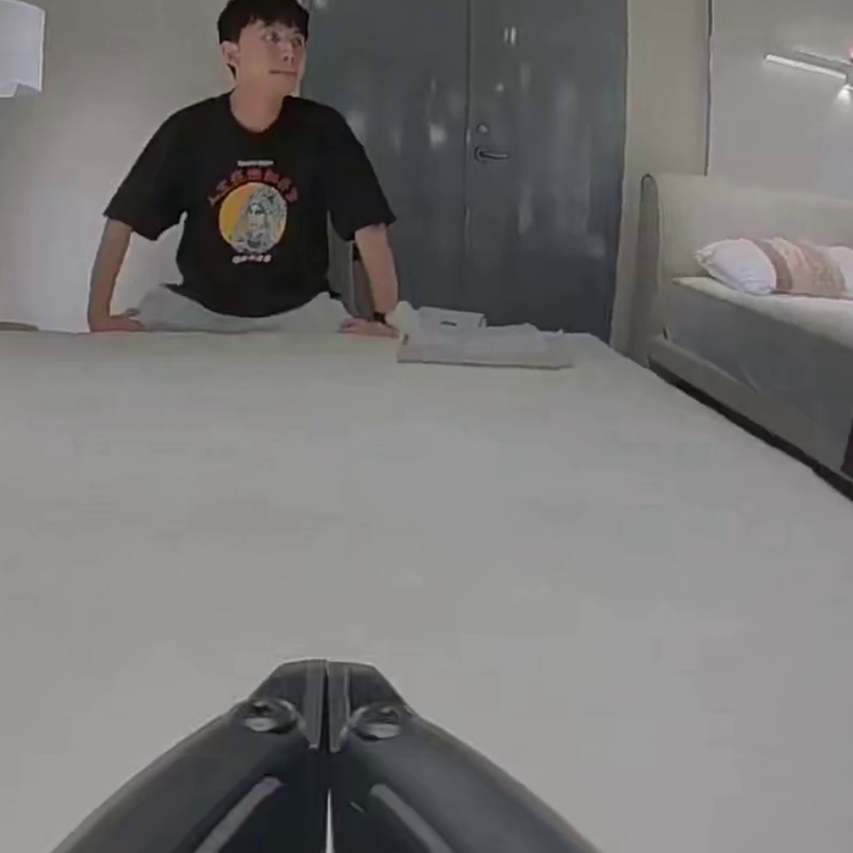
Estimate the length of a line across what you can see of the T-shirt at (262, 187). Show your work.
Actual span ≈ 52.8 cm
Endpoints: (179, 272), (337, 112)
Span in pixels = √((337 − 179)² + (272 − 112)²) = 225 px
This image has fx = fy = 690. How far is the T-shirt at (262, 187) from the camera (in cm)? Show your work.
Depth = focal length × actual span ÷ span in pixels = 690 × 52.8 ÷ 225 = 161.9 cm
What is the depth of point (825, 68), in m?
2.736
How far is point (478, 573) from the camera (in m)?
0.539
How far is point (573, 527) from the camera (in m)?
0.616
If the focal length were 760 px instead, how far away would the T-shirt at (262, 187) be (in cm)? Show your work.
Depth = focal length × actual span ÷ span in pixels = 760 × 52.8 ÷ 225 = 178.3 cm
